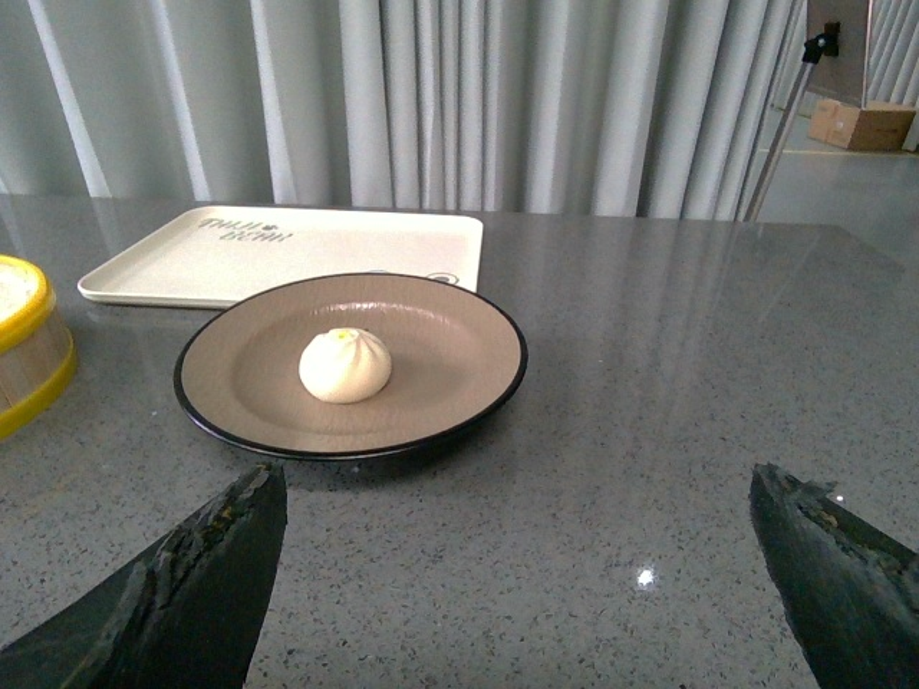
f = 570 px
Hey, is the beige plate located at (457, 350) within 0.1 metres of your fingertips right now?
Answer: no
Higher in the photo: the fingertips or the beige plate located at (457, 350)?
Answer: the beige plate located at (457, 350)
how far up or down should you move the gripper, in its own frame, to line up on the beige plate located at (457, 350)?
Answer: down: 0.130 metres
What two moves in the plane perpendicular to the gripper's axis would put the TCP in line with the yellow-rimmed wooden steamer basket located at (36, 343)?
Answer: left: 0.289 metres and down: 0.114 metres
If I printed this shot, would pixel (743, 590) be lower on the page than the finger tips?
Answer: yes
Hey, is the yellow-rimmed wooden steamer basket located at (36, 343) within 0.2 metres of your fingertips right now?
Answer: no
